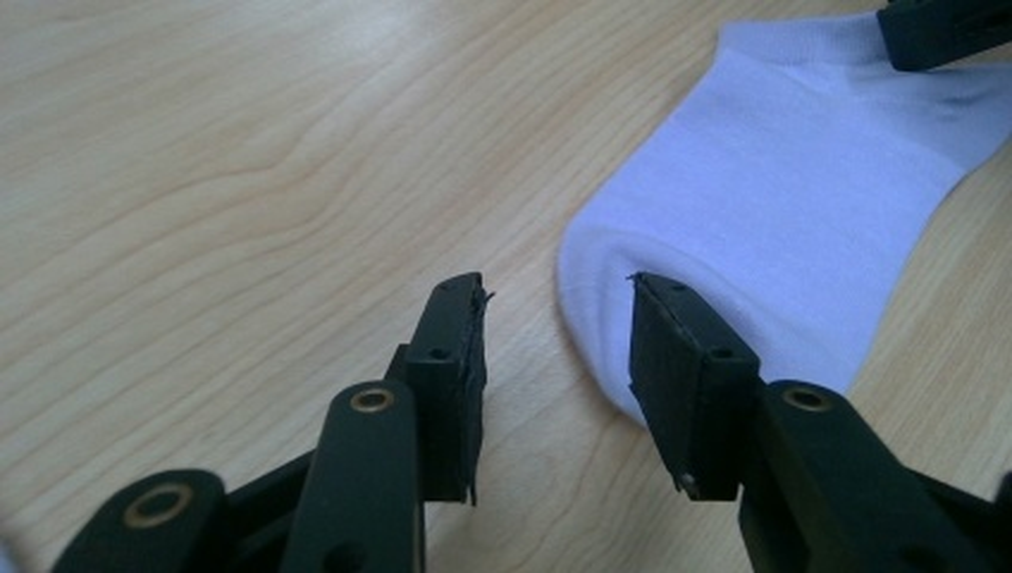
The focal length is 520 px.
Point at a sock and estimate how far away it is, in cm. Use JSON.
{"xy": [772, 199], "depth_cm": 15.6}
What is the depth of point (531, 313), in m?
0.14
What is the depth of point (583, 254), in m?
0.14
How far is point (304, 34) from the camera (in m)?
0.19
